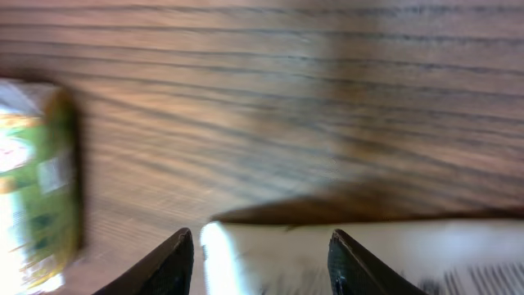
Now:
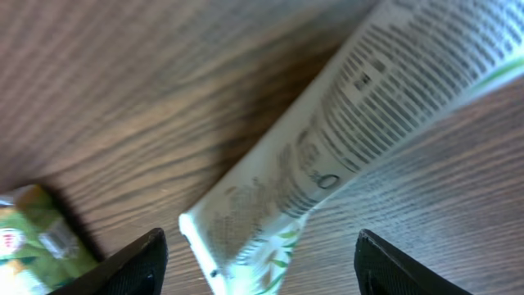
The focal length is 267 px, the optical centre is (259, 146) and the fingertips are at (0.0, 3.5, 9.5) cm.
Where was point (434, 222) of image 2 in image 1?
out of view
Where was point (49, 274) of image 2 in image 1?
[31, 206]
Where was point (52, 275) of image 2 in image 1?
[34, 208]
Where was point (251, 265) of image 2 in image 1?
out of view
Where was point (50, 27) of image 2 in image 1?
out of view
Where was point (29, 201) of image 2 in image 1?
[53, 113]
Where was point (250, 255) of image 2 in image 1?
out of view
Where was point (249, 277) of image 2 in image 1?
out of view
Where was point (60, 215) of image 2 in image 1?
[72, 144]
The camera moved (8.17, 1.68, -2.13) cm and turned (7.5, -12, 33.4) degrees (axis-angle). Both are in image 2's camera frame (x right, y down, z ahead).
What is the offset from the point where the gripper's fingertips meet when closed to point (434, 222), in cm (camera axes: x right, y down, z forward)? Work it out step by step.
Same point in image 1: out of view, so can't triangulate
Estimated depth: about 13.1 cm
Right of the camera = (x - centre x) * depth / focal length = (434 - 259) * 13.1 / 267 = 8.6 cm
Down from the camera = (y - centre y) * depth / focal length = (222 - 146) * 13.1 / 267 = 3.7 cm
Offset = (right, down, depth) - fingertips = (8.6, 3.7, 13.1) - (0.0, 3.5, 9.5) = (8.6, 0.2, 3.6) cm
Would closing now pinch that exact spot? no
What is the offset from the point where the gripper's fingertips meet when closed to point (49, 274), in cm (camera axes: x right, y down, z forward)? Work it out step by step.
Same point in image 1: (31, 206)
Lens distortion: small
With the camera's turn undone = (31, 206) rotated by (-7.5, 12, -33.4) degrees = (173, 328)
Disparity in x = 173 - 49 = 124 px
Pixels from centre = 173 - 259 = -86 px
Depth = (focal length * move right - pixels from centre * move ahead) / disparity = (267 * 8.17 - (-86) * (-2.13)) / 124 = (2181.39 - 183.18) / 124 = 1998.21 / 124 = 16.1 cm
Right of the camera: about -12.9 cm
Down from the camera: about 7.9 cm
Offset = (right, down, depth) - fingertips = (-12.9, 7.9, 16.1) - (0.0, 3.5, 9.5) = (-12.9, 4.4, 6.6) cm
Would closing now pinch that exact spot? no
